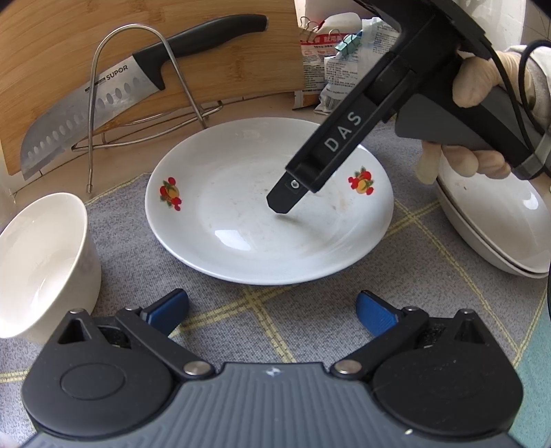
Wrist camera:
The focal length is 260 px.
Question: distance camera the point at (95, 222)
Answer: 18.8 cm.

Question: Depth of the point at (66, 163) from the viewer?
Answer: 26.5 cm.

Question: the depth at the point at (207, 56)?
Answer: 20.4 cm.

Question: Depth reading at the point at (117, 192)?
Answer: 21.5 cm.

Question: Estimate the true distance between the point at (117, 192) and the point at (321, 22).
Answer: 36.0 cm.

Question: How far is the point at (66, 163) to the point at (135, 264)?
Answer: 24.6 cm.

